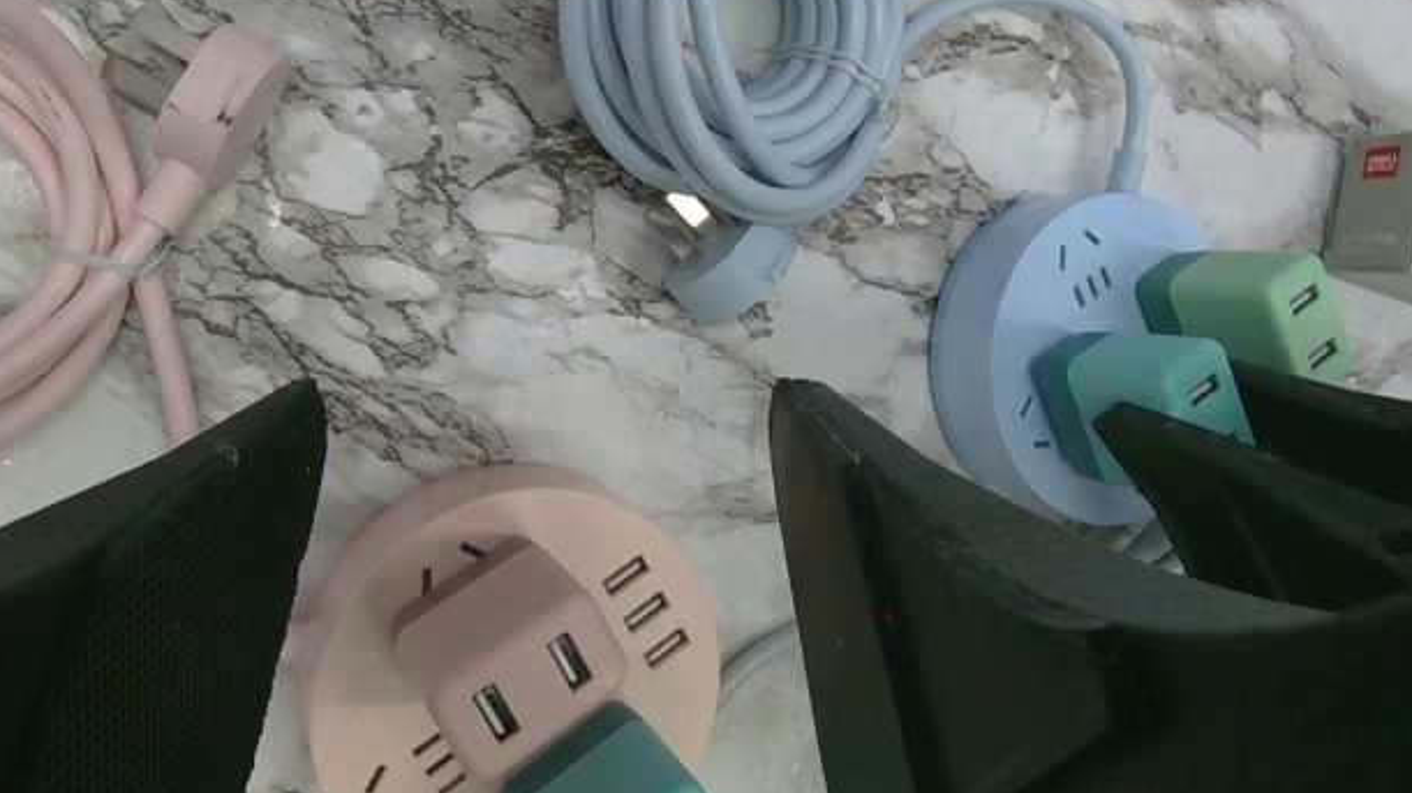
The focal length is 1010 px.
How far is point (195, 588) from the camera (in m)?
0.099
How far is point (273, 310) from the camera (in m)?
0.258
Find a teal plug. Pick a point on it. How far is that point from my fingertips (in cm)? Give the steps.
Where the fingertips would meet: pixel (547, 401), depth ≈ 14.9 cm
Teal plug: pixel (1101, 368), depth ≈ 28.2 cm
Forward = object depth - fingertip depth = 28.2 - 14.9 = 13.3 cm
Right of the fingertips ≈ 15.0 cm
Down from the fingertips ≈ 0.8 cm
Distance = sqrt(forward^2 + right^2 + down^2) = sqrt(13.3^2 + 15.0^2 + 0.8^2) = 20.1 cm
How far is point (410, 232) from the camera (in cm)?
27.0
